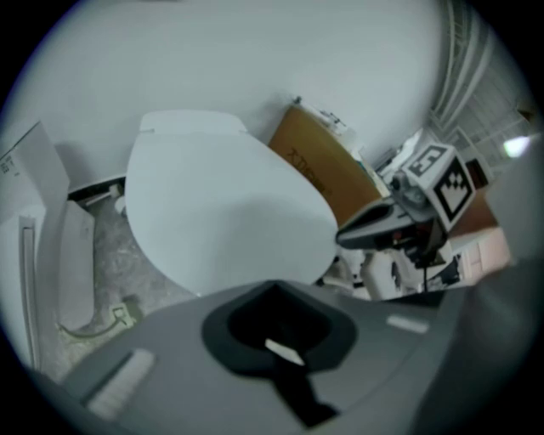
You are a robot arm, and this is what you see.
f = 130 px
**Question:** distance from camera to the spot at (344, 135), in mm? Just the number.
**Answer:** 539

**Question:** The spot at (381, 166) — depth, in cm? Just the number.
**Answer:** 237.4

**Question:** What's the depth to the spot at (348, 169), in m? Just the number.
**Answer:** 0.507

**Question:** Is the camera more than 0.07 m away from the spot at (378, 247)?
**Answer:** yes

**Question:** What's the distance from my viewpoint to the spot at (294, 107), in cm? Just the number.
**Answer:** 59.3

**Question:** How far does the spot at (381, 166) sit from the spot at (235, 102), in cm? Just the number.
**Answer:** 339.4

